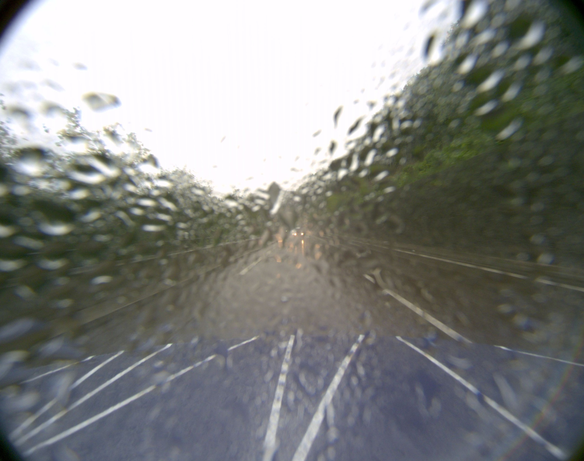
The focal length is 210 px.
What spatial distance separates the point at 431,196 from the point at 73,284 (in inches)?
632

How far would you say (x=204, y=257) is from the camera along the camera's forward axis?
8.51m

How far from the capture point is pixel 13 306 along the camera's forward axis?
2.93 meters

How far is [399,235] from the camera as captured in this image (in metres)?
15.6

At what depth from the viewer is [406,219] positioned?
15329 millimetres

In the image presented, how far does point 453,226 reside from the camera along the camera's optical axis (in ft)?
34.1

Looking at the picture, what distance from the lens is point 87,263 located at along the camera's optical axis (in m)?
8.08

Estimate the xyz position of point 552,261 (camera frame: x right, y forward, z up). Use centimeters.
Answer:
(784, 621, -88)

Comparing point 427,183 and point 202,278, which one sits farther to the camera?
point 427,183

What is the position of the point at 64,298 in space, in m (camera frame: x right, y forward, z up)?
(-3.94, 3.54, -1.13)

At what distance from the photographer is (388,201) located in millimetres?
19383

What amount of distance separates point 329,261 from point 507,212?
23.3 feet

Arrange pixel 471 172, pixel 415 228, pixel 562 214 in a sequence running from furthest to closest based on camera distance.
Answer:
pixel 415 228 → pixel 471 172 → pixel 562 214

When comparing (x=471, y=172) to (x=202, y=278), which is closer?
(x=202, y=278)

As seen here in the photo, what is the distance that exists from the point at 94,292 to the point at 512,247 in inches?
480

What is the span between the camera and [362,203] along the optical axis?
2796 cm

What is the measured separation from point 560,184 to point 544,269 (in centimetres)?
284

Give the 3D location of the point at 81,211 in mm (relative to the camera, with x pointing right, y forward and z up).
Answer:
(-8350, 8089, 841)

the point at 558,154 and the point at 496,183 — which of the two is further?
the point at 496,183

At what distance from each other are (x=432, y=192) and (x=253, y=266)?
11.8m

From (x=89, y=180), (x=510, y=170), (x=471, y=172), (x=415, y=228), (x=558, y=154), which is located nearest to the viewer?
(x=558, y=154)

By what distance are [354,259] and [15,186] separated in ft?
49.2

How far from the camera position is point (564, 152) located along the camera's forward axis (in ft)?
21.6
